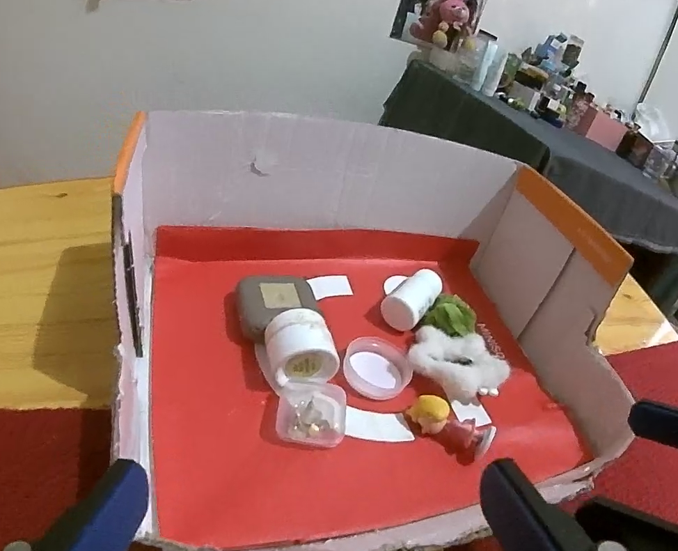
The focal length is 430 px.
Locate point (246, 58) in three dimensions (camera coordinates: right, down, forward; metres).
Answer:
(-0.258, -0.649, 1.124)

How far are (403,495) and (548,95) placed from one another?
1359 millimetres

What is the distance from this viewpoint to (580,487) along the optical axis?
157mm

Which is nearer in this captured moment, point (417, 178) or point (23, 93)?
point (417, 178)

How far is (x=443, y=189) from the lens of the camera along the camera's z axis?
31.4cm

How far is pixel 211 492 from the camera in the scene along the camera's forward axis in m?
0.165

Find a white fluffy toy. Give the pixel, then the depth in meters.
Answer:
(456,359), 0.262 meters

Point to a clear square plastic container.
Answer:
(310,418)

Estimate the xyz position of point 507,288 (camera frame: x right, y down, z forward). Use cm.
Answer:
(13.7, 0.7, 32.9)

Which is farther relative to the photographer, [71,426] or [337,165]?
[337,165]

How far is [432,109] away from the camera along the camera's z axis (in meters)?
1.160

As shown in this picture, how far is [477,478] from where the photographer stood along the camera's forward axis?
201 millimetres

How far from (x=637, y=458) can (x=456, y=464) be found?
7.02 inches

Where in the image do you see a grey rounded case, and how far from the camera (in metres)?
(274,305), 0.244 metres

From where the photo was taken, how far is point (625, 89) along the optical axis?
4.790 ft

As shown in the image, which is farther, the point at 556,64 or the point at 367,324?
the point at 556,64

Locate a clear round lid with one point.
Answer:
(378, 366)

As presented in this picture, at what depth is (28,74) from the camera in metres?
0.897

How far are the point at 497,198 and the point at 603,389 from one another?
169mm

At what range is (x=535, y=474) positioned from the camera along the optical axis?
0.680 ft

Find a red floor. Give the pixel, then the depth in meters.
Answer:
(237,492), 0.168 meters

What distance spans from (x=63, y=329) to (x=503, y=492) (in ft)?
0.820
